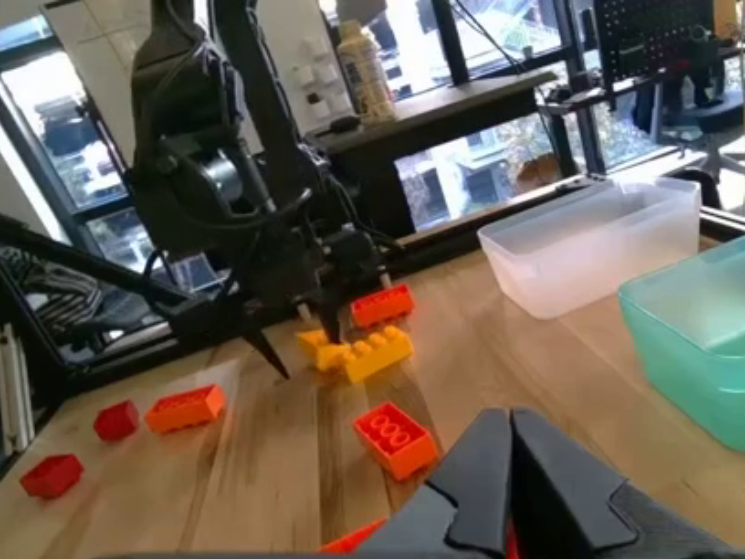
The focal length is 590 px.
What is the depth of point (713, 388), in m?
0.31
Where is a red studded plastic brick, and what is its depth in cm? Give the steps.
Location: (400, 444)
Edges: (374, 457), (415, 423)
Span in the image = √((415 − 374)² + (457 − 423)²) = 53 px
Real span ≈ 3.5 cm
Depth = focal length × real span ÷ span in the image = 590 × 3.5 ÷ 53 = 39.0 cm
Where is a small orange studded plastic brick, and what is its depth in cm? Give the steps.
Location: (185, 410)
Edges: (147, 420), (223, 400)
Span in the image = √((223 − 147)² + (420 − 400)²) = 79 px
Real span ≈ 7.1 cm
Depth = focal length × real span ÷ span in the image = 590 × 7.1 ÷ 79 = 53.0 cm
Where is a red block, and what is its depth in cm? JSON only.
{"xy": [55, 474], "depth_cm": 49.4}
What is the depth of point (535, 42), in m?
3.47
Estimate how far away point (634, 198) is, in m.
0.63
